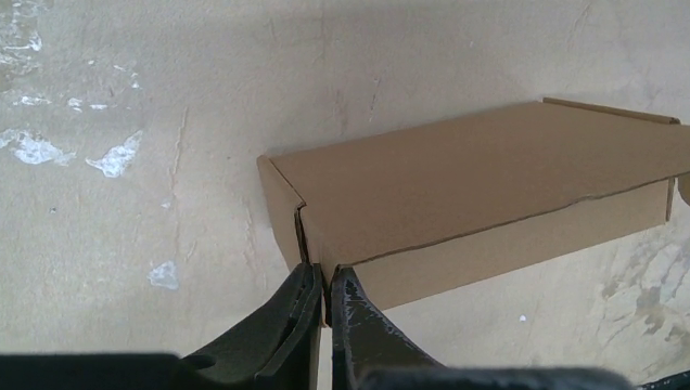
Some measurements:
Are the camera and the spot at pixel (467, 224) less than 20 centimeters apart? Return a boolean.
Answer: True
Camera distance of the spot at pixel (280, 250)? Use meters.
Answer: 0.270 meters.
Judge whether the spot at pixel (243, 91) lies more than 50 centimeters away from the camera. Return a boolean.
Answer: False
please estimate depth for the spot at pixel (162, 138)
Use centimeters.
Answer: 24.4 centimeters.
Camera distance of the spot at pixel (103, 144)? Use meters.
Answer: 0.237 meters.
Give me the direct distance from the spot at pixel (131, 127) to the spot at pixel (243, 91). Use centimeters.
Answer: 6.0 centimeters.
